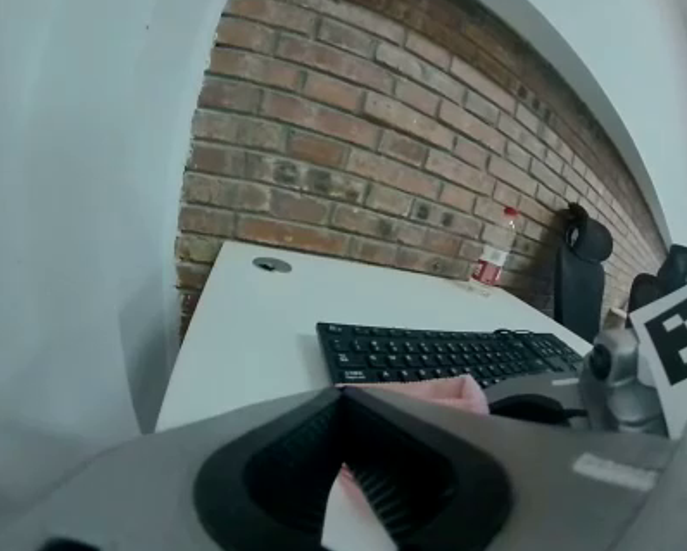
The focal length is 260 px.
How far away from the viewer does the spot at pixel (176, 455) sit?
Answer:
5.3 centimeters
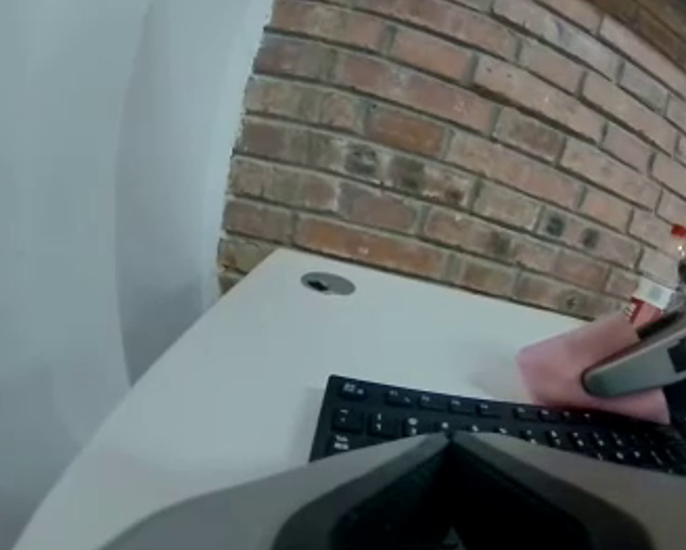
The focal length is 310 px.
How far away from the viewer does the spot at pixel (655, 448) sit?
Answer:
13.6 centimeters
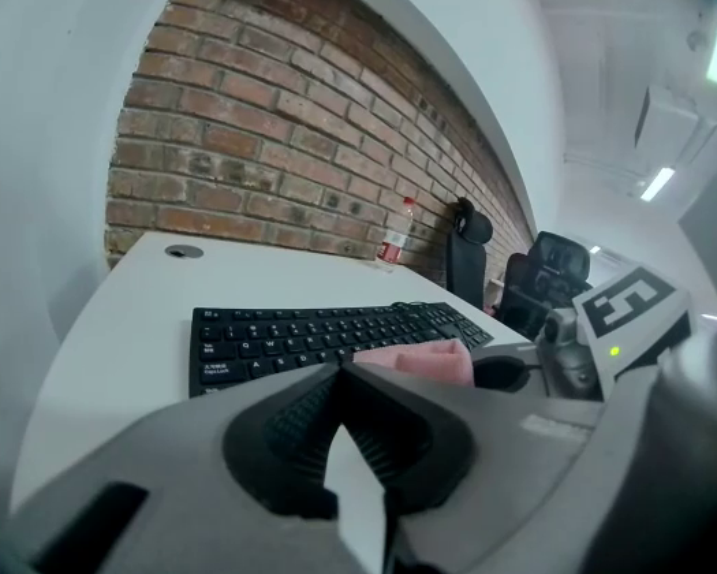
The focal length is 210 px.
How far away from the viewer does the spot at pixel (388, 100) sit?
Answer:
45.4 centimeters
